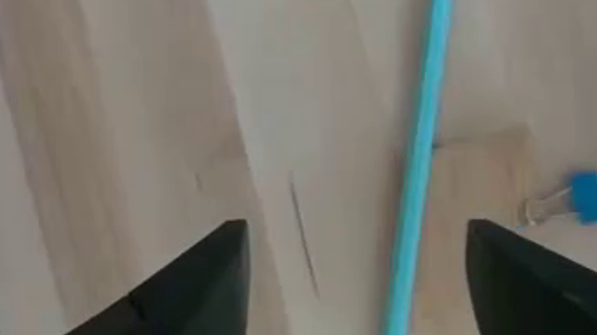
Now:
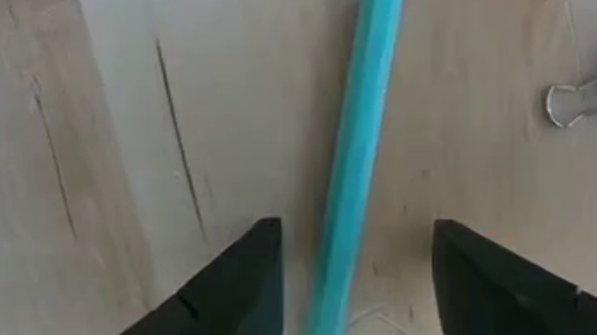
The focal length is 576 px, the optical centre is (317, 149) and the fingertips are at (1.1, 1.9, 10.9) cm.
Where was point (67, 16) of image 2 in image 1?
[241, 163]
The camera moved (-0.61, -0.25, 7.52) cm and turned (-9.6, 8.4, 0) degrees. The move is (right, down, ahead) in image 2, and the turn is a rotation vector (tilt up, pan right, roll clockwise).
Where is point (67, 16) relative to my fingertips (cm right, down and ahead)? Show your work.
Same point in image 1: (241, 163)
Lens distortion: small
With the camera's turn undone = (241, 163) rotated by (9.6, -8.4, 0) degrees = (151, 65)
Parallax in x = 151 - 67 = 84 px
Pixels from centre = 151 - 317 = -166 px
Depth = (focal length · move right - pixels from centre · move ahead) / parallax = (576 · (-0.61) - (-166) · 7.52) / 84 = (-351.36 - (-1248.32)) / 84 = 896.96 / 84 = 10.7 cm
Right of the camera = (x - centre x) · depth / focal length = (67 - 317) · 10.7 / 576 = -4.6 cm
Down from the camera = (y - centre y) · depth / focal length = (16 - 149) · 10.7 / 576 = -2.5 cm
Offset = (right, down, depth) - fingertips = (-4.6, -2.5, 10.7) - (1.1, 1.9, 10.9) = (-5.7, -4.4, -0.2) cm
Between the fingers? no
